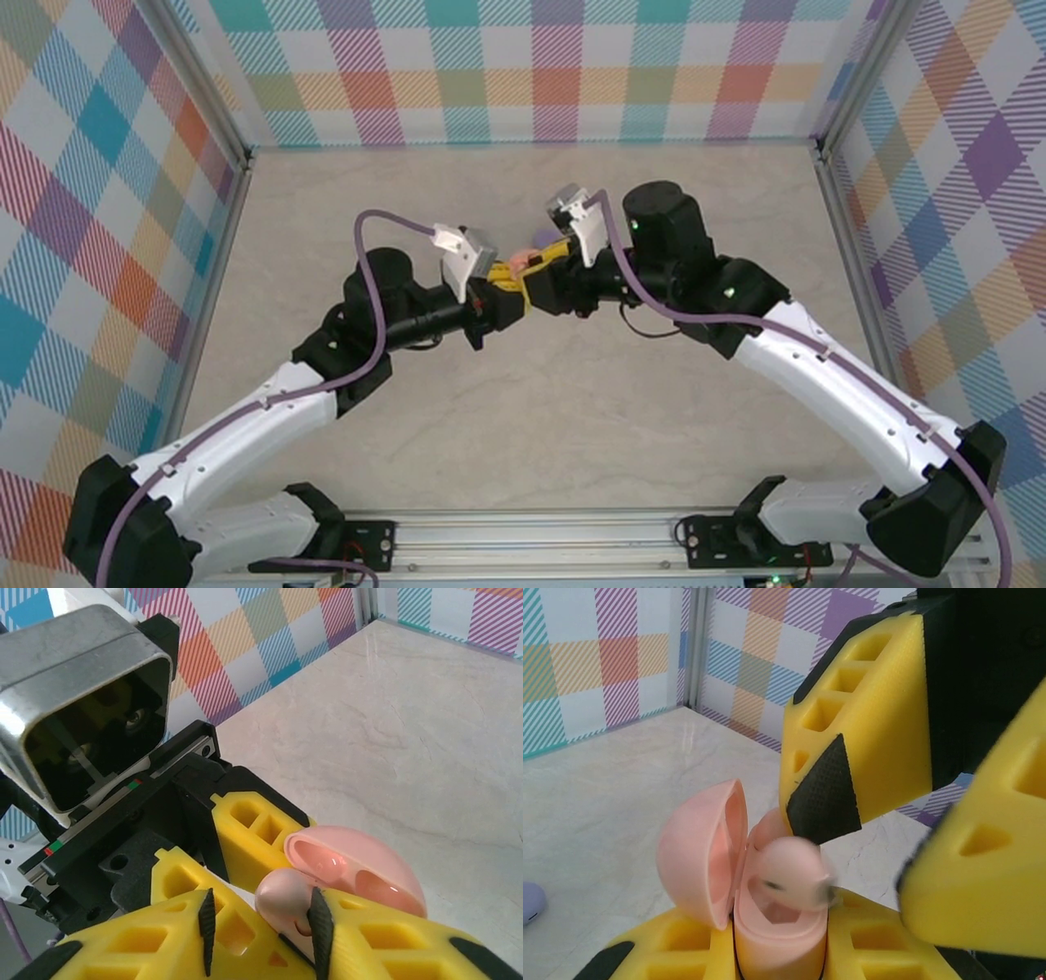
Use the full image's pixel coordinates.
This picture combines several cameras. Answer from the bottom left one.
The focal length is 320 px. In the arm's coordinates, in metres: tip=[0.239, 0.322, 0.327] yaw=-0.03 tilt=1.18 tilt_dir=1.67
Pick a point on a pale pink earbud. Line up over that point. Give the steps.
Pale pink earbud: at (282, 903)
Going straight down, the gripper lands at: (275, 920)
Error right in the picture: about 0.005 m
Error up in the picture: about 0.002 m
Picture right, in the arm's axes = (cos(yaw), sin(yaw)) = (cos(-0.03), sin(-0.03)) = (1.000, -0.030)
Picture up, in the arm's axes = (-sin(yaw), cos(yaw)) = (0.030, 1.000)
Move = error right * picture right + error up * picture up = 0.005 * (1.000, -0.030) + 0.002 * (0.030, 1.000) = (0.005, 0.002) m
Goal = tip + move = (0.239, 0.322) + (0.005, 0.002) = (0.244, 0.324) m
Distance to move = sqrt(0.005^2 + 0.002^2) = 0.005 m
Lined up to begin with (within 0.02 m)? 0.005 < 0.02, so yes
